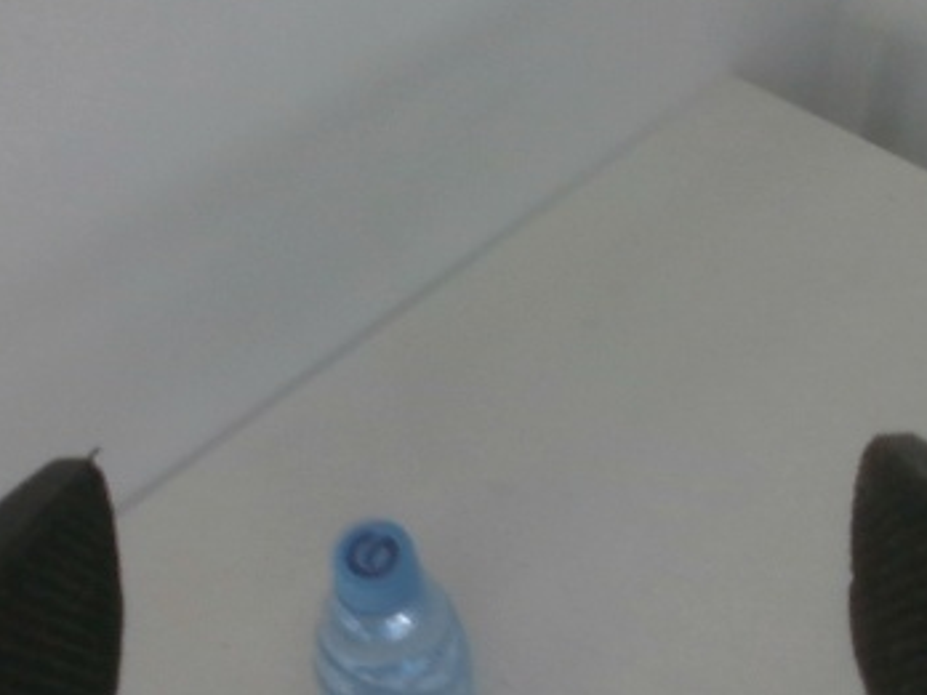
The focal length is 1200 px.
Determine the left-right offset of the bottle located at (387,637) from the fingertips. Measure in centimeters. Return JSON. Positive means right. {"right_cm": -2.6}
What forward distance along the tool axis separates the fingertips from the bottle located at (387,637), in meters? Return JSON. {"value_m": 0.258}
